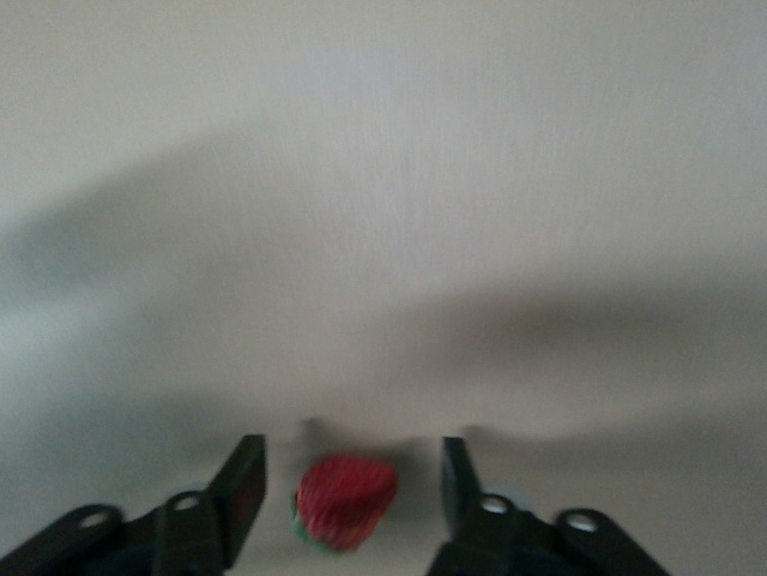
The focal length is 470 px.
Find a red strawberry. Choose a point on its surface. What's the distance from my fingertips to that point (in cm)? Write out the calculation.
Where the fingertips would meet: at (356, 458), depth ≈ 16.4 cm
Red strawberry: at (344, 495), depth ≈ 16.6 cm
Forward = object depth − fingertip depth = 16.6 − 16.4 = 0.2 cm
Right of the fingertips ≈ -0.4 cm
Down from the fingertips ≈ 1.4 cm
Straight-line distance = √(forward² + right² + down²) = √(0.2² + (-0.4)² + 1.4²) = 1.5 cm
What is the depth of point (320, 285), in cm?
17.8
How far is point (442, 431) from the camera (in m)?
0.172
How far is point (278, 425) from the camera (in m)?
0.187
